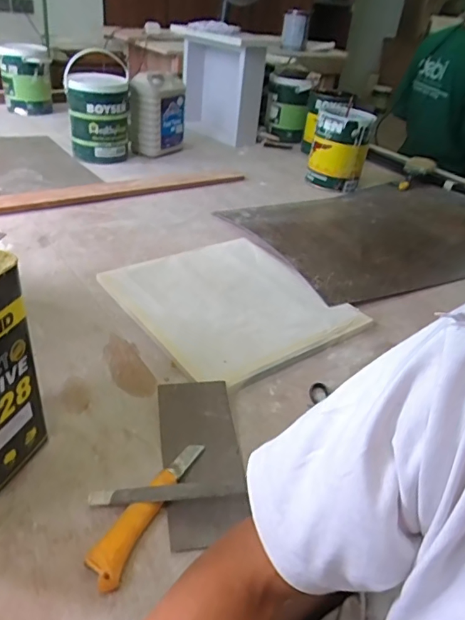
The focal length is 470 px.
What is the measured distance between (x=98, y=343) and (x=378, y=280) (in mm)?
560

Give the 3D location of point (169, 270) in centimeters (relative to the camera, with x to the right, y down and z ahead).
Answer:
(-11.9, -7.5, 89.1)

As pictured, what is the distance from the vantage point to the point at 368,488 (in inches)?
9.83

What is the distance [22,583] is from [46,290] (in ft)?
1.642

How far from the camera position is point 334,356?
744 mm

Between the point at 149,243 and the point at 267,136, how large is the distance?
94.4 cm

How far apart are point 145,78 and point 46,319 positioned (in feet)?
3.088

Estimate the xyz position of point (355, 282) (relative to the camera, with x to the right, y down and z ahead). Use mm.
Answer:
(241, -54, 923)

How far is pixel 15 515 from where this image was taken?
18.93 inches

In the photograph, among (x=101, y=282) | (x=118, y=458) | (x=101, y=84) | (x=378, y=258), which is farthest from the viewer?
(x=101, y=84)

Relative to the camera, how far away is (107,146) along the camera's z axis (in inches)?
54.77

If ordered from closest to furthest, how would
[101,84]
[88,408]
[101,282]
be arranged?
1. [88,408]
2. [101,282]
3. [101,84]

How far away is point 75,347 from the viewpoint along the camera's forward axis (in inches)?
27.59

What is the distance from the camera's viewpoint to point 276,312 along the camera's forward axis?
2.622ft

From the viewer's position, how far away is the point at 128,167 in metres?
1.399

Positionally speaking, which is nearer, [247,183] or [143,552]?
[143,552]

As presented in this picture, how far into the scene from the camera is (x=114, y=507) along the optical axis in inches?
19.42

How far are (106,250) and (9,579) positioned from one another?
650 millimetres

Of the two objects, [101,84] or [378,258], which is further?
[101,84]

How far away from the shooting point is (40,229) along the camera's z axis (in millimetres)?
1003

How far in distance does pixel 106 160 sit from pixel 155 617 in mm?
1294

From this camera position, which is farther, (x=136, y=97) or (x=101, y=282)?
(x=136, y=97)

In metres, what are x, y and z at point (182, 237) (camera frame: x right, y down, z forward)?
(-0.113, -0.165, 1.068)
